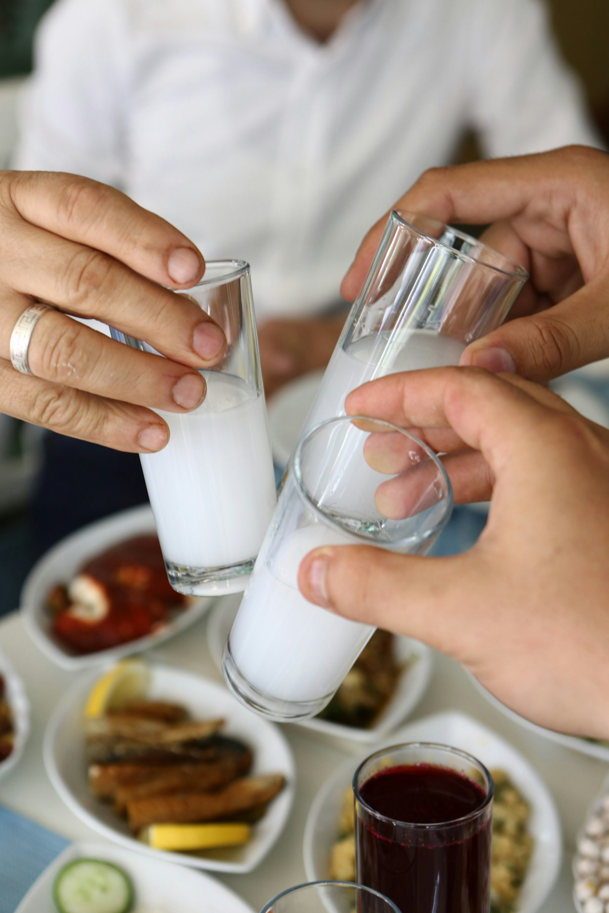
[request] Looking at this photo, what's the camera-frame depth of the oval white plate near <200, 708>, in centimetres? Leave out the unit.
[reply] 69.7
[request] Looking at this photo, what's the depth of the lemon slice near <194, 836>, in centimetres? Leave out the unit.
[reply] 58.9
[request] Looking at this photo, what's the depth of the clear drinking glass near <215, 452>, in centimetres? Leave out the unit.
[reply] 48.7
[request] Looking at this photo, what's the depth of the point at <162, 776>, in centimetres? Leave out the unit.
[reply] 63.0
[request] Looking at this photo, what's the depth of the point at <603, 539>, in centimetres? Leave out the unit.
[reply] 41.2
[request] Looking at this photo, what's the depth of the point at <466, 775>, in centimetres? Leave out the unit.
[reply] 48.7
